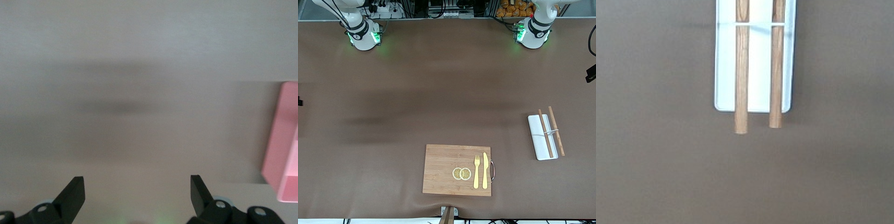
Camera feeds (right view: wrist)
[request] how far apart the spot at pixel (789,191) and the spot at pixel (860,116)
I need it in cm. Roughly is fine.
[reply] Approx. 15 cm
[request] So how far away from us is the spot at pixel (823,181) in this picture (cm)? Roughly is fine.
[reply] Approx. 62 cm
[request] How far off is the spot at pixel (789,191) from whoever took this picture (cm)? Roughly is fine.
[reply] Approx. 62 cm
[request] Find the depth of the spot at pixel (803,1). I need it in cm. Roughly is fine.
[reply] Approx. 57 cm
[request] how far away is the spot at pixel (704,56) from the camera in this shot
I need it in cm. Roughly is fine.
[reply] Approx. 59 cm
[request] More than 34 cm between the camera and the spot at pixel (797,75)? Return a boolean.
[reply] True
